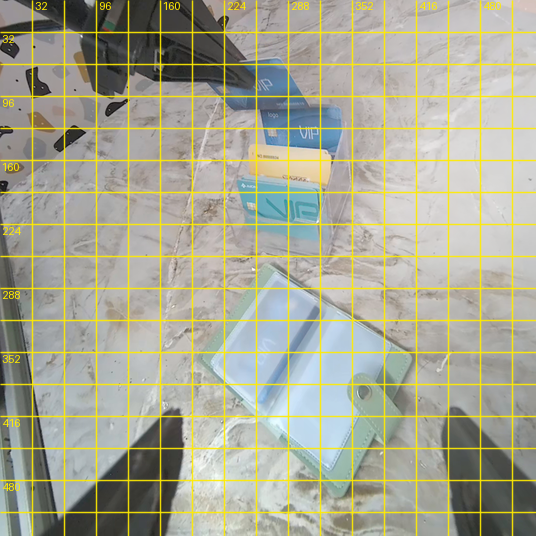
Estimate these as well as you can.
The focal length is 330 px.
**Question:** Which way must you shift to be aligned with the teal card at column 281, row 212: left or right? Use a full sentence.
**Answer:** For alignment with the teal card at column 281, row 212, the direction of travel is left.

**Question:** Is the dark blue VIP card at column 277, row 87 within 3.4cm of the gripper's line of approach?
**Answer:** No

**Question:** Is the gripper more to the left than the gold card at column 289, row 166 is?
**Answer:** No

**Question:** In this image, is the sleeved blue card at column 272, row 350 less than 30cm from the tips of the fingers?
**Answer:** Yes

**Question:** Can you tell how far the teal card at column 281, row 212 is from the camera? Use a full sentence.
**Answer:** The estimated depth of the teal card at column 281, row 212 from the camera is 32.5cm.

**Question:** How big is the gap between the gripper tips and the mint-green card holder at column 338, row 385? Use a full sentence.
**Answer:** The gap between the jaw tips and the mint-green card holder at column 338, row 385 is about 17.1cm.

